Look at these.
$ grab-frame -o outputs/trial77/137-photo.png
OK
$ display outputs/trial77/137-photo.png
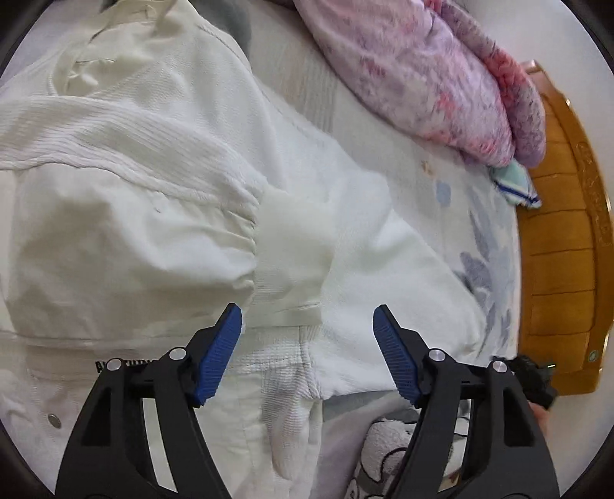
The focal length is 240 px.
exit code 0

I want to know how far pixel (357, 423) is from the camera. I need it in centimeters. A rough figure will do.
19 centimeters
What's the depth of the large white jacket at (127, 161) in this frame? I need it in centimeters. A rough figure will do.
10 centimeters
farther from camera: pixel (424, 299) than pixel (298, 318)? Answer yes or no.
yes
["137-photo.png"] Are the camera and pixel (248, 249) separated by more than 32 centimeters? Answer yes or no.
no
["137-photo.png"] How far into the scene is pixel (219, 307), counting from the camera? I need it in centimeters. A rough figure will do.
14 centimeters
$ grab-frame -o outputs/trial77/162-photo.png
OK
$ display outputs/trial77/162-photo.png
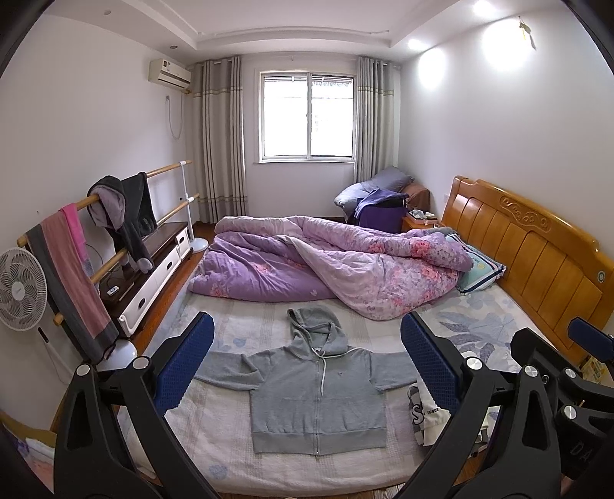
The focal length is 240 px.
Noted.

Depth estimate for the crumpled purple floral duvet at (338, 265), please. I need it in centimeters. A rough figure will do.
122 centimeters
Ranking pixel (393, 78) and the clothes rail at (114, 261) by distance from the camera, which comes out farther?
pixel (393, 78)
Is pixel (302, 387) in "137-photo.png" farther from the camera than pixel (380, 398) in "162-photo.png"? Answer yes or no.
no
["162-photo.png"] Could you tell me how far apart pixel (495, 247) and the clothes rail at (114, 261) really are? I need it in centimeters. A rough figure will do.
269 centimeters
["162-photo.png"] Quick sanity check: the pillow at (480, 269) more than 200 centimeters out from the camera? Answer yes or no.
no
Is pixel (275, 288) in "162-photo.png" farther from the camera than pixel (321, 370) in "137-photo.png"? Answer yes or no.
yes
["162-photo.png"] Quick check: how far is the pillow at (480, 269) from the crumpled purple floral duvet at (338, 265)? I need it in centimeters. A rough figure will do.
98 centimeters
